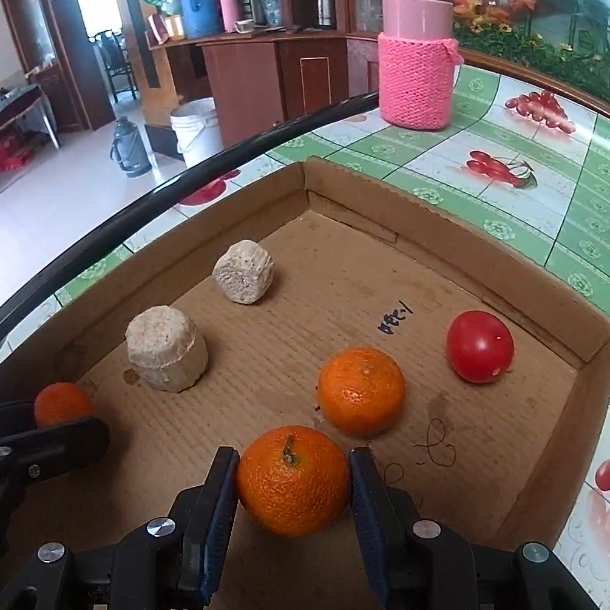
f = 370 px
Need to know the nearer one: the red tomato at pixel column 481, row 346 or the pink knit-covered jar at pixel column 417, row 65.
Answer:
the red tomato
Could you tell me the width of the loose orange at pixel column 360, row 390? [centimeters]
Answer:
Around 3.2 cm, I'd say.
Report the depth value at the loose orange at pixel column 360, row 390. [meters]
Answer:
About 0.126 m from the camera.
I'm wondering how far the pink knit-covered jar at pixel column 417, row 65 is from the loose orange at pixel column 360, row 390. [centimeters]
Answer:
31.5 cm
